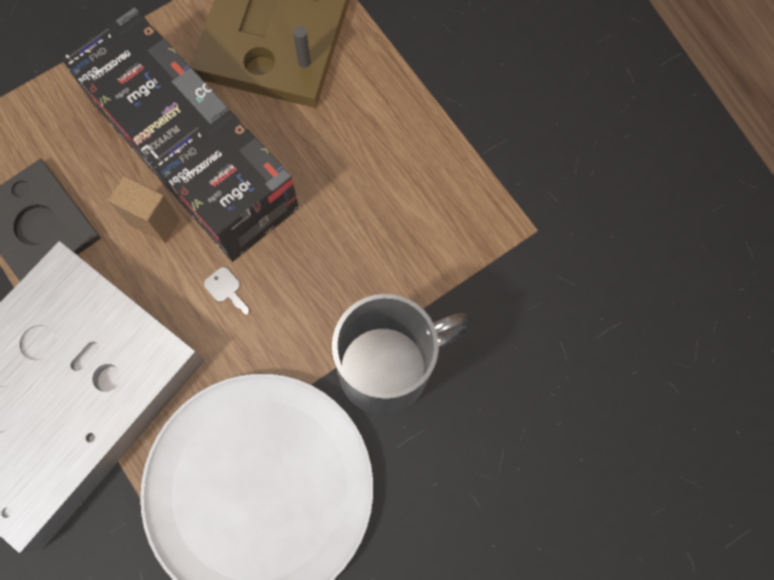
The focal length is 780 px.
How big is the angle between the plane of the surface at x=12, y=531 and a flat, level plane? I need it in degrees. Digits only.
0

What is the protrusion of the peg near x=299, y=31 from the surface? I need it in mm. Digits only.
48

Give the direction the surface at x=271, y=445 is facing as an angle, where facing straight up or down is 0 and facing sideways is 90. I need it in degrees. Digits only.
0

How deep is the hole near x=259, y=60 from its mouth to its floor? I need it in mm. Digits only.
17

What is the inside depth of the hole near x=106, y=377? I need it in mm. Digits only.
15

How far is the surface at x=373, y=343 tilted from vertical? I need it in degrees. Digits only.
90

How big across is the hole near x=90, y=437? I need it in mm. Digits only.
8

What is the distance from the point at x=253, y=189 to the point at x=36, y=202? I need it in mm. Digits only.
209

